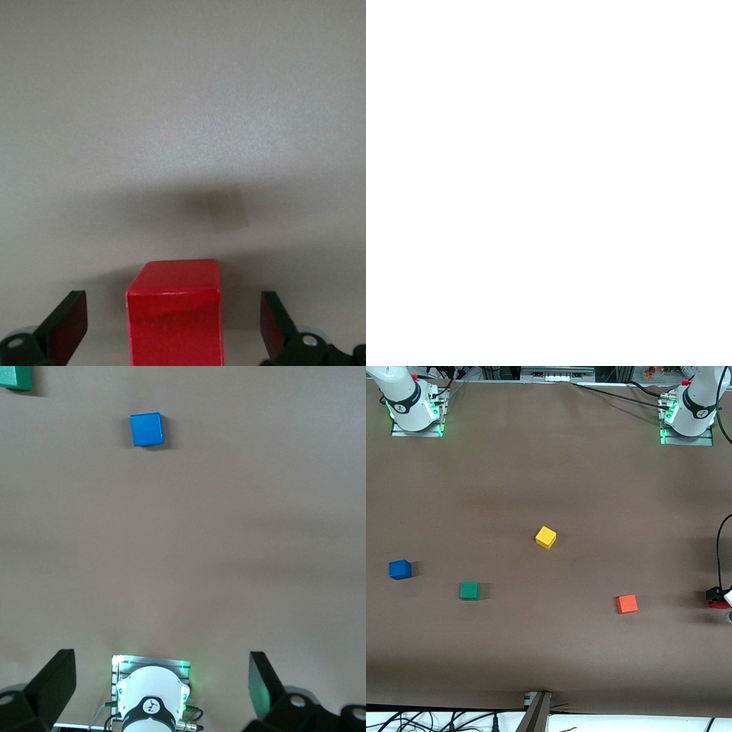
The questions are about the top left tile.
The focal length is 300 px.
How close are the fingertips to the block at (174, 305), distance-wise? 1.3 centimeters
